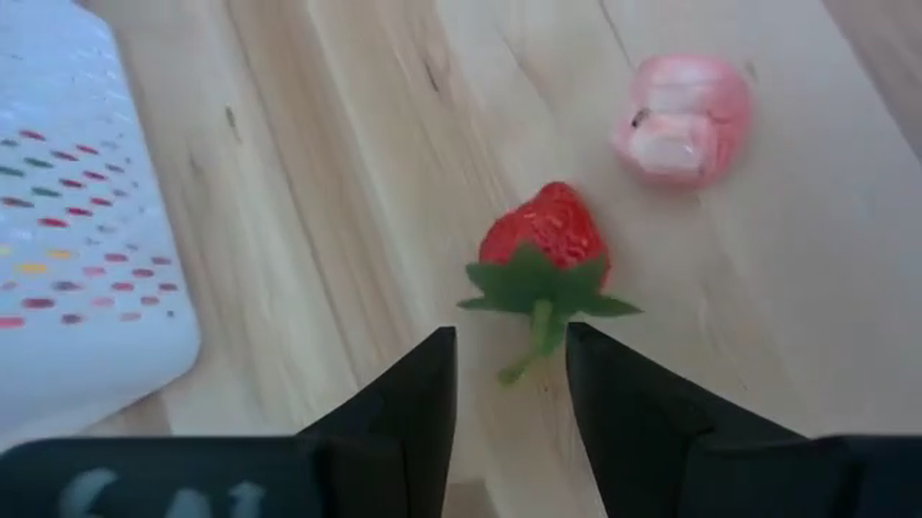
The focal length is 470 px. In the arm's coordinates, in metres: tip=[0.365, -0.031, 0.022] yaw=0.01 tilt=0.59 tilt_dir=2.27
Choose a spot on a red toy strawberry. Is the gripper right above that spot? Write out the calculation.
Red toy strawberry: pixel (548, 252)
Spot straight below the gripper: (534, 338)
Error right in the image ≈ 0.007 m
Error up in the image ≈ 0.022 m
Image right, in the arm's axes = (cos(yaw), sin(yaw)) = (cos(0.01), sin(0.01)) = (1.000, 0.010)
Image up, in the arm's axes = (-sin(yaw), cos(yaw)) = (-0.010, 1.000)
Move = error right · image right + error up · image up = 0.007 · (1.000, 0.010) + 0.022 · (-0.010, 1.000) = (0.007, 0.022) m
Target = tip + move = (0.365, -0.031) + (0.007, 0.022) = (0.372, -0.009) m
Length of the move = √(0.007² + 0.022²) = 0.023 m
Lined up (within 0.02 m)? 0.023 ≥ 0.02, so no
